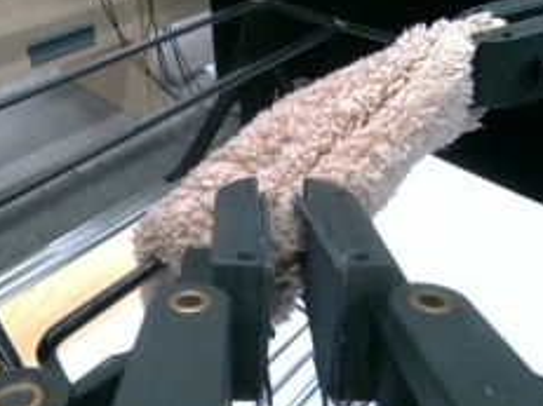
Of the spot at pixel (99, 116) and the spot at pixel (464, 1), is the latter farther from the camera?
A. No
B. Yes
A.
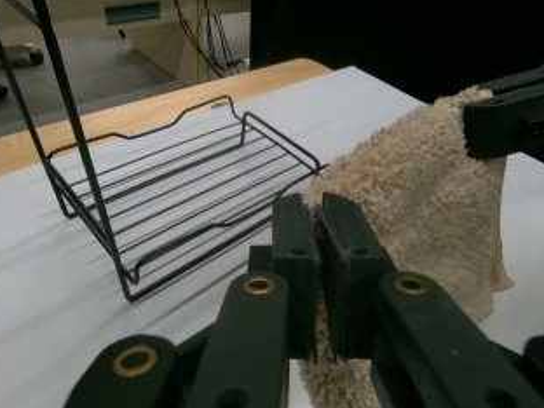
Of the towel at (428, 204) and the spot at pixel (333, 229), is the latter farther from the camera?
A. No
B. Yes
A.
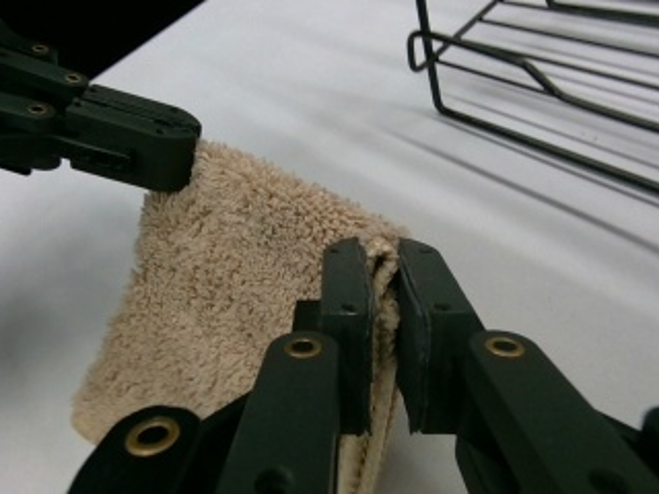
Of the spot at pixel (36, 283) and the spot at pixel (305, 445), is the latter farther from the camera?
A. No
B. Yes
A.
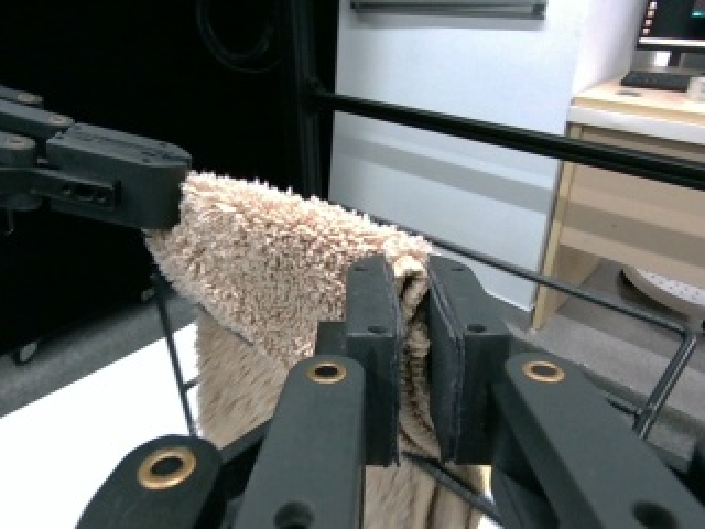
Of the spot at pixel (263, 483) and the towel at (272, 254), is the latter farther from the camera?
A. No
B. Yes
B.
